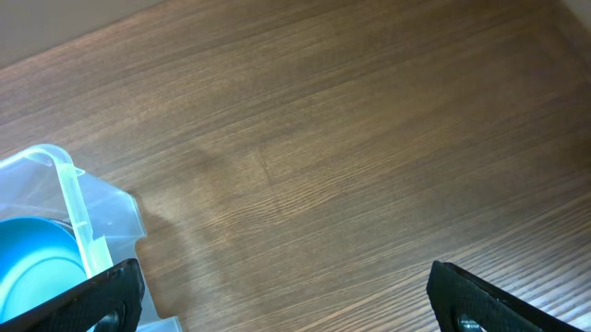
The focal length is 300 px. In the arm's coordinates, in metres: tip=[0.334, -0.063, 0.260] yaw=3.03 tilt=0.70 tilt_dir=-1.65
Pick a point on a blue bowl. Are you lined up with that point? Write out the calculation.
Blue bowl: at (42, 267)
Spot straight below the gripper: (299, 255)
Offset right in the picture ≈ -0.293 m
Offset up in the picture ≈ -0.016 m
Picture right, in the arm's axes = (cos(yaw), sin(yaw)) = (cos(3.03), sin(3.03)) = (-0.994, 0.111)
Picture up, in the arm's axes = (-sin(yaw), cos(yaw)) = (-0.111, -0.994)
Move = offset right × picture right + offset up × picture up = -0.293 × (-0.994, 0.111) + (-0.016) × (-0.111, -0.994) = (0.293, -0.017) m
Goal = tip + move = (0.334, -0.063) + (0.293, -0.017) = (0.627, -0.080) m
Distance to move = √(0.293² + (-0.017)²) = 0.293 m
Lined up (within 0.02 m)? 0.293 ≥ 0.02, so no
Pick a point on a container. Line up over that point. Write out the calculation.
Container: at (50, 192)
Spot straight below the gripper: (299, 255)
Offset right in the picture ≈ -0.263 m
Offset up in the picture ≈ 0.063 m
Picture right, in the arm's axes = (cos(yaw), sin(yaw)) = (cos(3.03), sin(3.03)) = (-0.994, 0.111)
Picture up, in the arm's axes = (-sin(yaw), cos(yaw)) = (-0.111, -0.994)
Move = offset right × picture right + offset up × picture up = -0.263 × (-0.994, 0.111) + 0.063 × (-0.111, -0.994) = (0.254, -0.092) m
Goal = tip + move = (0.334, -0.063) + (0.254, -0.092) = (0.588, -0.155) m
Distance to move = √(0.254² + (-0.092)²) = 0.270 m
Already lined up (within 0.02 m)? 0.270 ≥ 0.02, so no
